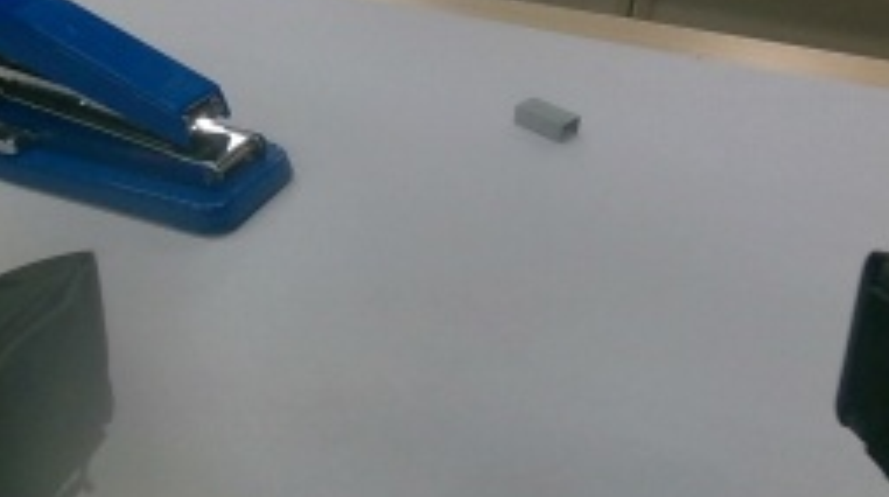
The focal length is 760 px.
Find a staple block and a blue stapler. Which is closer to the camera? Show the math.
Staple block: at (544, 117), depth ≈ 30.5 cm
Blue stapler: at (89, 120), depth ≈ 26.4 cm
Depths: 26.4 < 30.5
Answer: blue stapler
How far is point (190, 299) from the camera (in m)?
0.222
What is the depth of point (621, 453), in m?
0.179
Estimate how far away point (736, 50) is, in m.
0.446
